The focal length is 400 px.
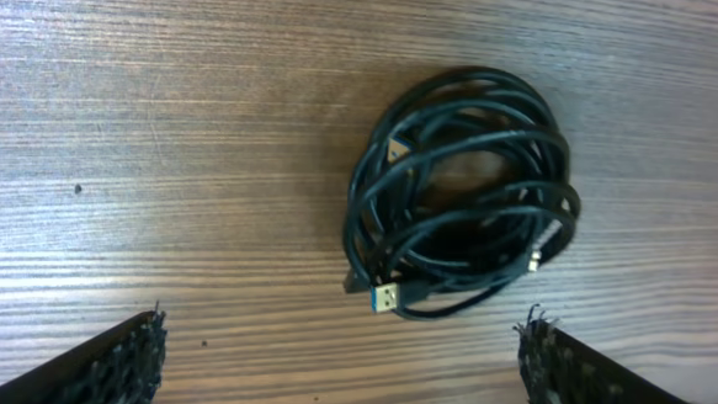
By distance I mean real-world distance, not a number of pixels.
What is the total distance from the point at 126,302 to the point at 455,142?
7.11 inches

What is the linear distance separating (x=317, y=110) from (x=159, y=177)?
7.7 cm

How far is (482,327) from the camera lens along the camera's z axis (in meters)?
0.274

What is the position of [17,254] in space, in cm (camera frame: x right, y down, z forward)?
(-15.6, 2.4, 17.7)

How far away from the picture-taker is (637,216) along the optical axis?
255 millimetres

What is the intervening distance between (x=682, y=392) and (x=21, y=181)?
1.762 ft

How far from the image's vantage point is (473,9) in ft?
0.560

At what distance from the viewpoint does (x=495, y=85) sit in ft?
0.614

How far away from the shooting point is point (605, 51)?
7.65 inches

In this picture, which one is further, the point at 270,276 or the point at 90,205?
the point at 270,276

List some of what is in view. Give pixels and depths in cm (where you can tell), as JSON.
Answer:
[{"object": "blue-tipped plug", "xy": [384, 296], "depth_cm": 18.8}, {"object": "cables", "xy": [464, 195]}]

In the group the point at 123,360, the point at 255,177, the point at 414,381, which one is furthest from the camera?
the point at 414,381

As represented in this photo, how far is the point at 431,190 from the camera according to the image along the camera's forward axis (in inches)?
8.27

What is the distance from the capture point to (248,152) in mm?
179

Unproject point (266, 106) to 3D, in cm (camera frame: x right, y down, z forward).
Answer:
(-4.0, -4.1, 17.1)

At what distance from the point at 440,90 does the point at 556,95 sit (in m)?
0.064

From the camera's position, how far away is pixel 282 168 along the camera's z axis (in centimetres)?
18.6

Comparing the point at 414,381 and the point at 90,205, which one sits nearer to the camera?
the point at 90,205
